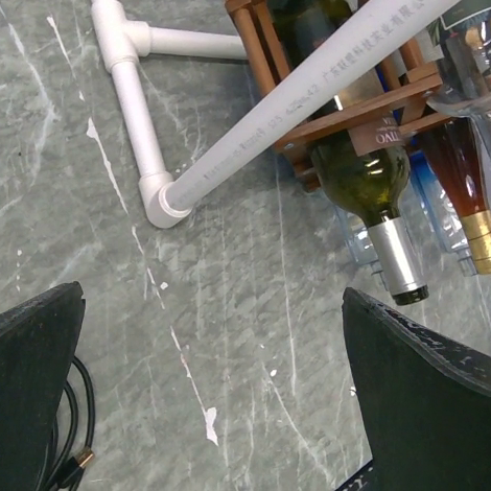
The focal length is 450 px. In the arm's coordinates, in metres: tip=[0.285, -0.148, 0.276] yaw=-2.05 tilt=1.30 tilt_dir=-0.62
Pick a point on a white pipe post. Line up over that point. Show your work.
White pipe post: pixel (398, 10)
Going straight down, the gripper lands at: (67, 368)
Gap right in the picture ≈ 0.064 m
Gap up in the picture ≈ 0.122 m
Picture right, in the arm's axes = (cos(yaw), sin(yaw)) = (cos(-2.05), sin(-2.05)) = (-0.461, -0.887)
Picture up, in the arm's axes = (-sin(yaw), cos(yaw)) = (0.887, -0.461)
Move = gap right × picture right + gap up × picture up = 0.064 × (-0.461, -0.887) + 0.122 × (0.887, -0.461) = (0.079, -0.113) m
New position = tip + move = (0.285, -0.148) + (0.079, -0.113) = (0.364, -0.261) m
Length of the move = √(0.079² + (-0.113)²) = 0.138 m
Lined up to begin with (within 0.02 m)? 0.138 ≥ 0.02, so no
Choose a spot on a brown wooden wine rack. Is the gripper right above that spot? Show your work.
Brown wooden wine rack: pixel (411, 84)
Going straight down, the gripper lands at: (67, 368)
Gap right in the picture ≈ 0.164 m
Gap up in the picture ≈ 0.181 m
Picture right, in the arm's axes = (cos(yaw), sin(yaw)) = (cos(-2.05), sin(-2.05)) = (-0.461, -0.887)
Picture up, in the arm's axes = (-sin(yaw), cos(yaw)) = (0.887, -0.461)
Move = gap right × picture right + gap up × picture up = 0.164 × (-0.461, -0.887) + 0.181 × (0.887, -0.461) = (0.085, -0.229) m
New position = tip + move = (0.285, -0.148) + (0.085, -0.229) = (0.370, -0.377) m
Length of the move = √(0.085² + (-0.229)²) = 0.244 m
Lined up (within 0.02 m)? 0.244 ≥ 0.02, so no
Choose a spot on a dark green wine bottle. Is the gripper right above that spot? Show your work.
Dark green wine bottle: pixel (358, 157)
Going straight down, the gripper lands at: (67, 368)
Gap right in the picture ≈ 0.164 m
Gap up in the picture ≈ 0.153 m
Picture right, in the arm's axes = (cos(yaw), sin(yaw)) = (cos(-2.05), sin(-2.05)) = (-0.461, -0.887)
Picture up, in the arm's axes = (-sin(yaw), cos(yaw)) = (0.887, -0.461)
Move = gap right × picture right + gap up × picture up = 0.164 × (-0.461, -0.887) + 0.153 × (0.887, -0.461) = (0.060, -0.216) m
New position = tip + move = (0.285, -0.148) + (0.060, -0.216) = (0.345, -0.364) m
Length of the move = √(0.060² + (-0.216)²) = 0.224 m
Lined up (within 0.02 m)? 0.224 ≥ 0.02, so no
